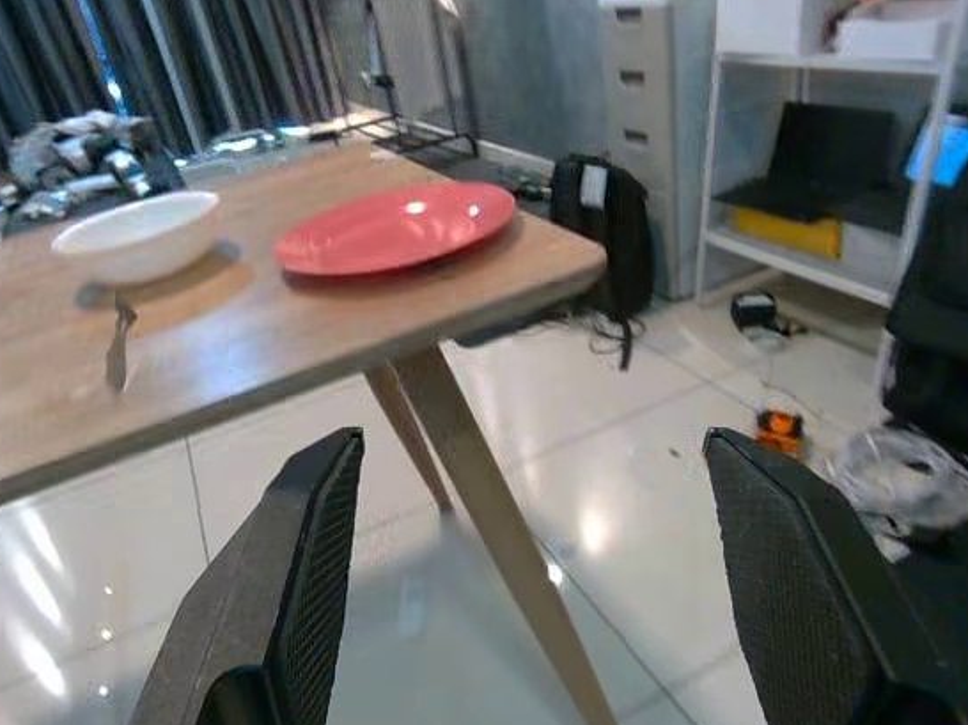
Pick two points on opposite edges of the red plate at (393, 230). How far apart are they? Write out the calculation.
Actual span ≈ 19.3 cm
Edge pixels: (277, 258), (514, 202)
Apparent span = sqrt((514 - 277)^2 + (258 - 202)^2) = 244 px
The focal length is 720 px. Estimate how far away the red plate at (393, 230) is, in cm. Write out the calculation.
Distance = focal length * actual span / apparent span = 720 * 19.3 / 244 = 57.0 cm
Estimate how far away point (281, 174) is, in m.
0.90
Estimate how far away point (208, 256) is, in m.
0.65
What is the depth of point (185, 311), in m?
0.55
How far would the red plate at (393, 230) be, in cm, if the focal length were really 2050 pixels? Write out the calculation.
Distance = focal length * actual span / apparent span = 2050 * 19.3 / 244 = 162.2 cm
